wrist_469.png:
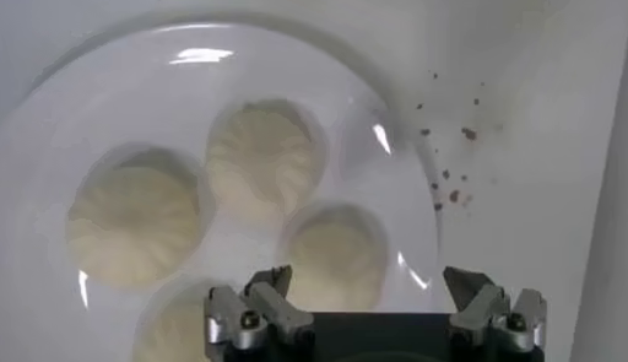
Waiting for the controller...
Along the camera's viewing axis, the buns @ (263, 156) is 312 mm out.
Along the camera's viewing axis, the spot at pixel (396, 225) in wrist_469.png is 326 mm out.
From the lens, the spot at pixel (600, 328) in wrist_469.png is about 350 mm away.
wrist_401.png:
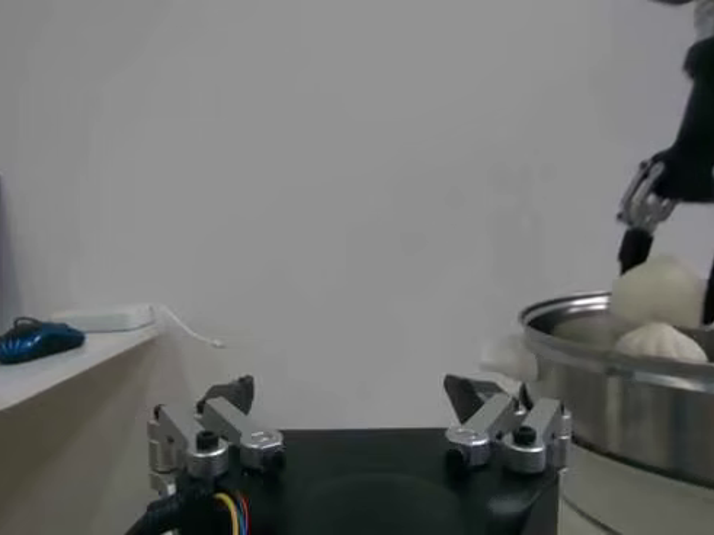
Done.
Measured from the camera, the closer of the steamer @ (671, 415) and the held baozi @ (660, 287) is the steamer.
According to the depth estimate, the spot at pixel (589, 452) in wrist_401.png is 328 mm from the camera.
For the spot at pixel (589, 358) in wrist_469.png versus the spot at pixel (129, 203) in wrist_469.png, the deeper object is the spot at pixel (589, 358) in wrist_469.png.
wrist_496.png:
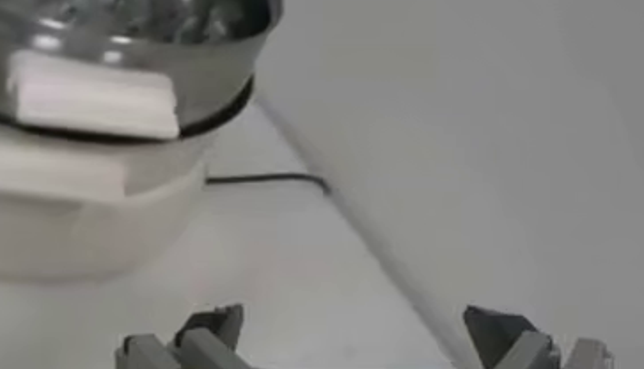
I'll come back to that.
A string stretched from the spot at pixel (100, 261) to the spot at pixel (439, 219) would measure 319 mm.
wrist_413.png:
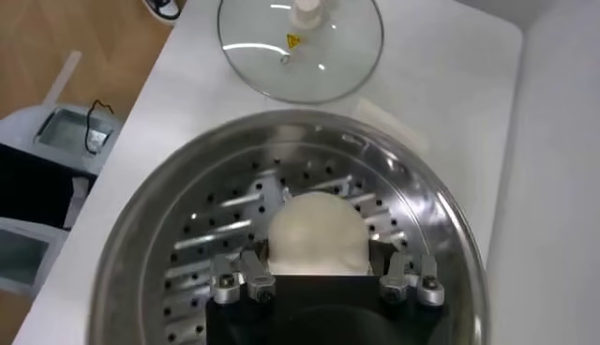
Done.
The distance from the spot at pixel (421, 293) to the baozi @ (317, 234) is 92 mm.
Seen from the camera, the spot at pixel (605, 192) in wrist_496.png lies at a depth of 443 mm.
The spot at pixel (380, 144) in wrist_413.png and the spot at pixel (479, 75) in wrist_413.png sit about 406 mm from each other.
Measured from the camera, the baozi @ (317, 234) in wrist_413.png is 227 mm away.
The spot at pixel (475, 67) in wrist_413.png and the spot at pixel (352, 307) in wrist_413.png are 564 mm apart.
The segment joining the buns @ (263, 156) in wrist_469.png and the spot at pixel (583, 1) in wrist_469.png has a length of 339 mm.
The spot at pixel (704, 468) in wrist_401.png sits 280 mm from the camera.
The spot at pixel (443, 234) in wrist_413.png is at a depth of 254 mm.
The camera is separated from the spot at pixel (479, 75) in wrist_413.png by 549 mm.
